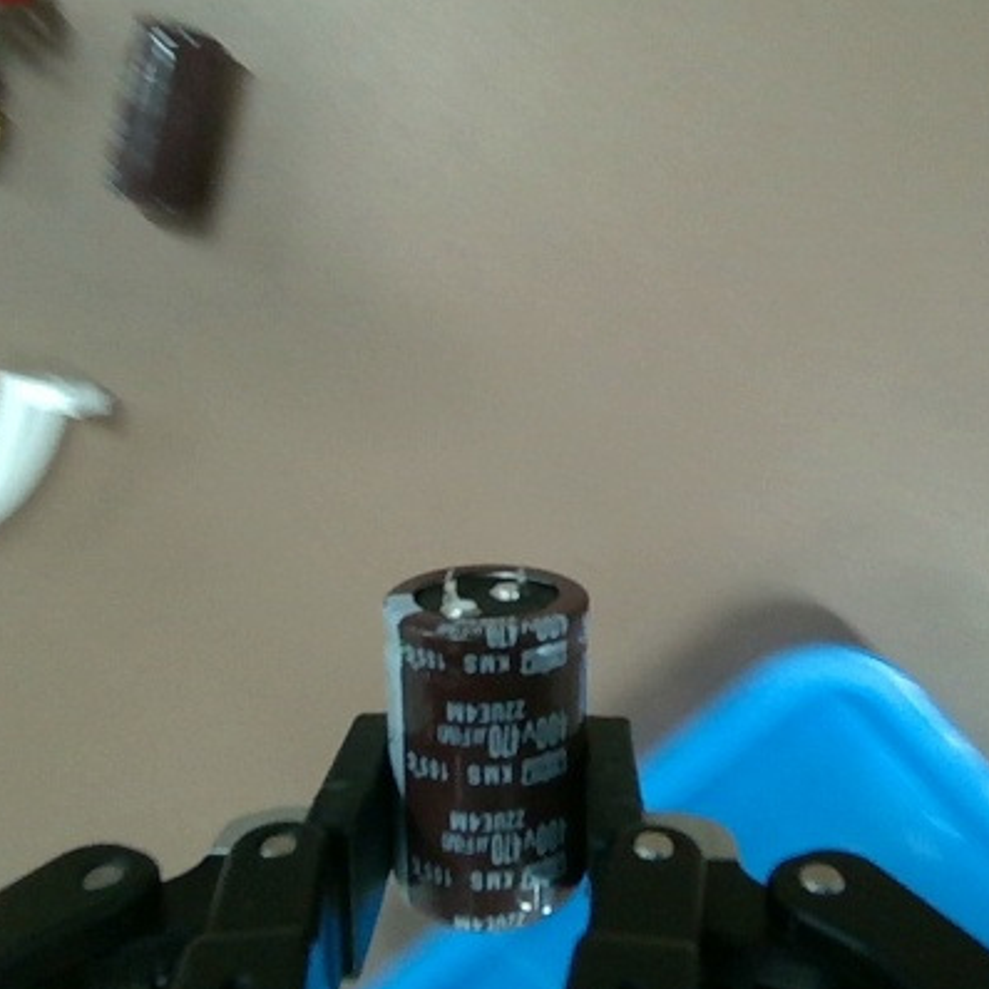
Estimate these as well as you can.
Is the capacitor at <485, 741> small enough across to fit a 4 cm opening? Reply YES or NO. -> YES
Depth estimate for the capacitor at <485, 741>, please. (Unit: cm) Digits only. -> 13.1
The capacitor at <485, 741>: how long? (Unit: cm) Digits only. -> 5.1
